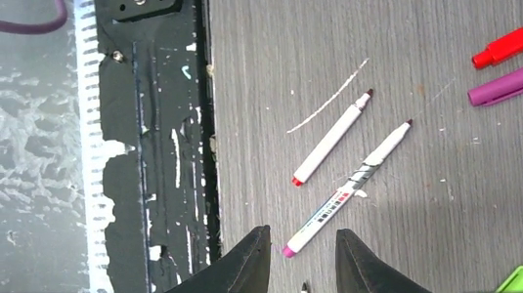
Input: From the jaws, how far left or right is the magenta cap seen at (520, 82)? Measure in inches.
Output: Right 5.3 inches.
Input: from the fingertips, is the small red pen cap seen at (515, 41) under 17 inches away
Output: Yep.
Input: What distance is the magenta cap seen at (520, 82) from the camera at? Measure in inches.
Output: Approx. 9.4 inches.
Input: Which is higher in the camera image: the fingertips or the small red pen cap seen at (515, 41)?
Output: The small red pen cap seen at (515, 41).
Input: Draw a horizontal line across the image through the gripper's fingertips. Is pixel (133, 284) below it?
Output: Yep.
